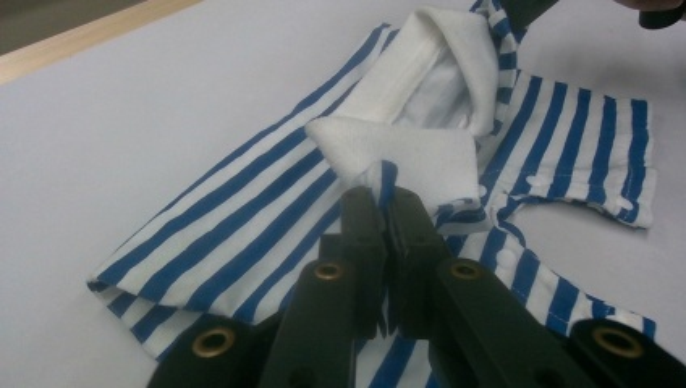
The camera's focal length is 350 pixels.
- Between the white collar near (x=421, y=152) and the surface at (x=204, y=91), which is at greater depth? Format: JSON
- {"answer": "surface at (x=204, y=91)"}
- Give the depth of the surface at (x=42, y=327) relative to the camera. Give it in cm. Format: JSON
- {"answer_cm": 15.2}
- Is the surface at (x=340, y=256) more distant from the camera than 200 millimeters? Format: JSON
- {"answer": false}
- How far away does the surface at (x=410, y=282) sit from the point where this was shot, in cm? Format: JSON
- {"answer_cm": 7.7}
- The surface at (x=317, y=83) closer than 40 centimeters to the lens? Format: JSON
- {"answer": true}
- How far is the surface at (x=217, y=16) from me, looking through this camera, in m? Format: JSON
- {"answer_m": 0.357}
